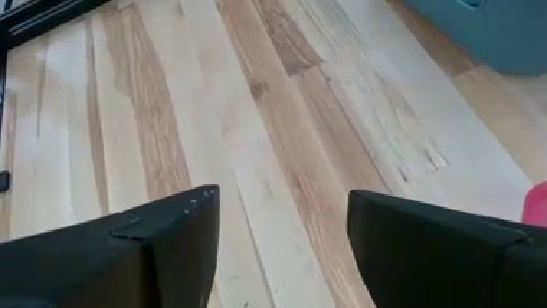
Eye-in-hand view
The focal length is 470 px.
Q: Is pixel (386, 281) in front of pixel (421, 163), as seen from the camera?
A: Yes.
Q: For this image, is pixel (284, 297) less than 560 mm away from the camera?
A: Yes.
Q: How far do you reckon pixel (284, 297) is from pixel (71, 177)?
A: 279 mm.
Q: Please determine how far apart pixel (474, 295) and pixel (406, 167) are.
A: 348 mm.
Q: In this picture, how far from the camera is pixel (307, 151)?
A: 442 mm.
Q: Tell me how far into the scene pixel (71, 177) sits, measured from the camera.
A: 506 mm.
